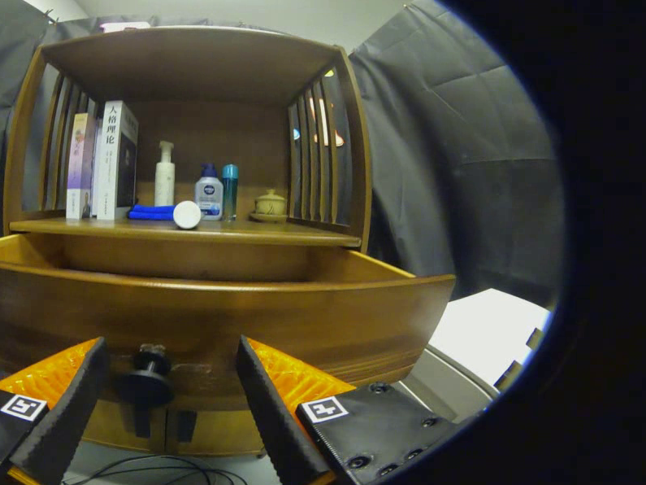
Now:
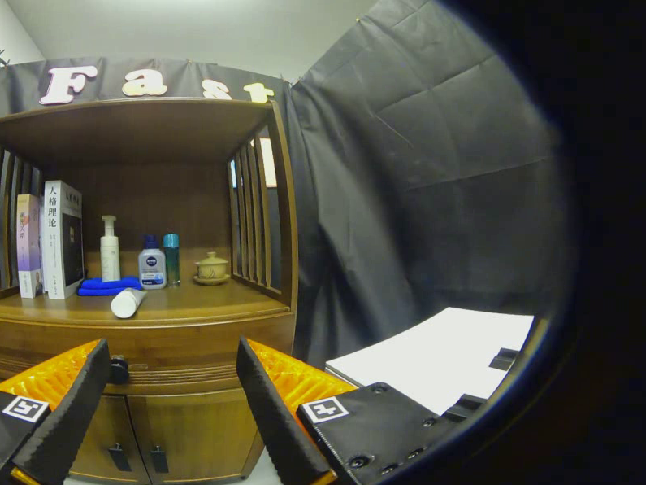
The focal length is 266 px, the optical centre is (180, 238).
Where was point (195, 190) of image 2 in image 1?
[255, 130]
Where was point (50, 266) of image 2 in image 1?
[103, 184]
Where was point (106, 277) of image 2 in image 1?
[159, 202]
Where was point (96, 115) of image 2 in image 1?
[159, 43]
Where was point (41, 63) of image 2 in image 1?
[91, 20]
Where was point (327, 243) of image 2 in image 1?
[378, 207]
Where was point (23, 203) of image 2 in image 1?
[81, 122]
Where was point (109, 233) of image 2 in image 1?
[165, 159]
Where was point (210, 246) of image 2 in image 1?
[267, 186]
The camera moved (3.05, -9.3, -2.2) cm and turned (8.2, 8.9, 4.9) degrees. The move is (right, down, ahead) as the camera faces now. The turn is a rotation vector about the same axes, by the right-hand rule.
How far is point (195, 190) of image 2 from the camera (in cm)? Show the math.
Match in image 1: (255, 130)
Lens distortion: too large to triangulate
Depth ≈ 72.1 cm
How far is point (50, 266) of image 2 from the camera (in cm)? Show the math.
Match in image 1: (103, 184)
Lens distortion: too large to triangulate
Depth ≈ 47.6 cm
